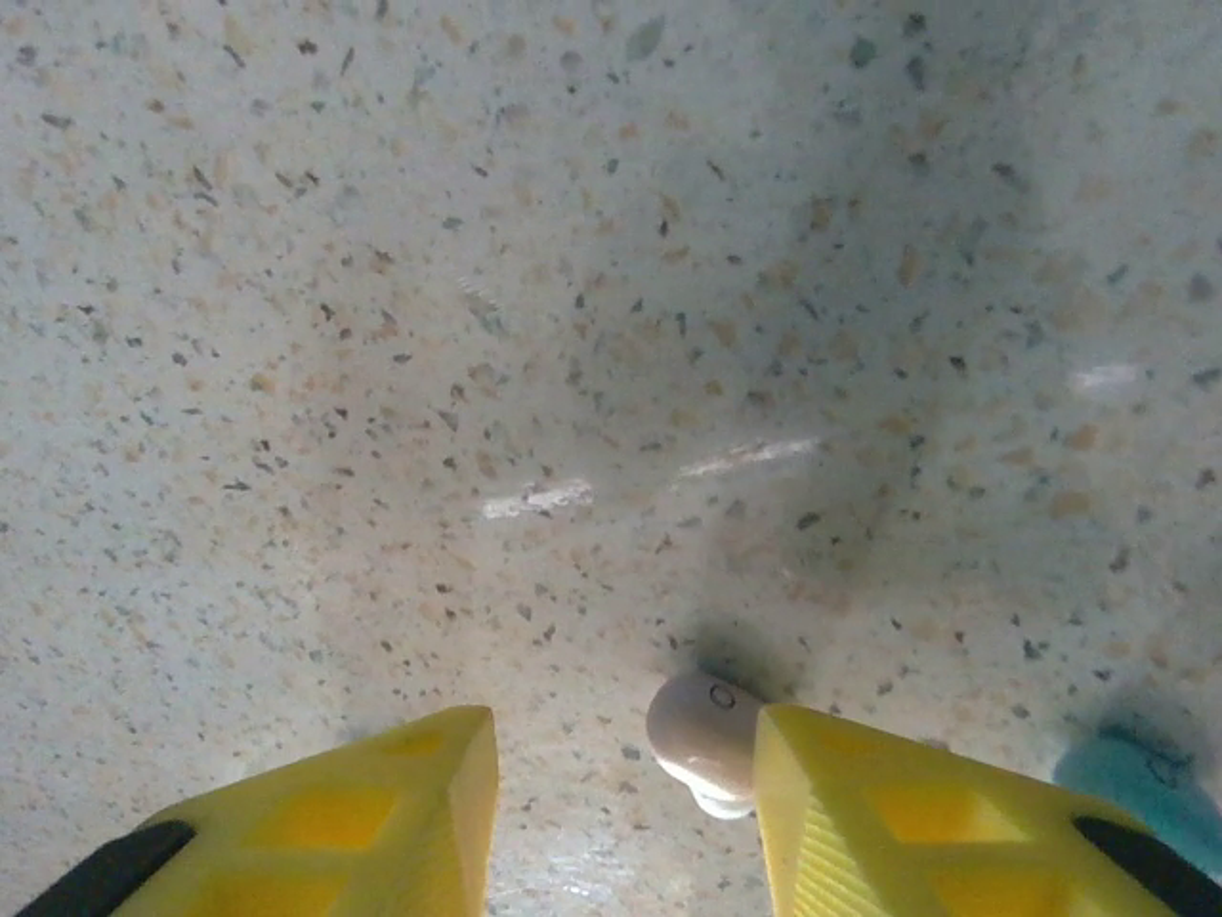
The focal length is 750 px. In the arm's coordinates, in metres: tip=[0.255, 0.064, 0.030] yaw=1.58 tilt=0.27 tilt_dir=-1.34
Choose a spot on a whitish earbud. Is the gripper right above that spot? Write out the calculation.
Whitish earbud: at (703, 742)
Where the gripper would land: (664, 620)
Error right in the image ≈ 0.008 m
Error up in the image ≈ -0.010 m
Image right, in the arm's axes = (cos(yaw), sin(yaw)) = (cos(1.58), sin(1.58)) = (-0.009, 1.000)
Image up, in the arm's axes = (-sin(yaw), cos(yaw)) = (-1.000, -0.009)
Move = error right · image right + error up · image up = 0.008 · (-0.009, 1.000) + (-0.010) · (-1.000, -0.009) = (0.010, 0.008) m
Goal = tip + move = (0.255, 0.064) + (0.010, 0.008) = (0.265, 0.072) m
Length of the move = √(0.010² + 0.008²) = 0.013 m
Lined up (within 0.02 m)? 0.013 < 0.02, so yes
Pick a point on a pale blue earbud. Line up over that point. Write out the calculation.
Pale blue earbud: at (1146, 788)
Where the gripper would land: (664, 620)
Error right in the image ≈ 0.065 m
Error up in the image ≈ -0.008 m
Image right, in the arm's axes = (cos(yaw), sin(yaw)) = (cos(1.58), sin(1.58)) = (-0.009, 1.000)
Image up, in the arm's axes = (-sin(yaw), cos(yaw)) = (-1.000, -0.009)
Move = error right · image right + error up · image up = 0.065 · (-0.009, 1.000) + (-0.008) · (-1.000, -0.009) = (0.007, 0.065) m
Goal = tip + move = (0.255, 0.064) + (0.007, 0.065) = (0.262, 0.129) m
Length of the move = √(0.007² + 0.065²) = 0.065 m
Lined up to begin with (within 0.02 m)? 0.065 ≥ 0.02, so no
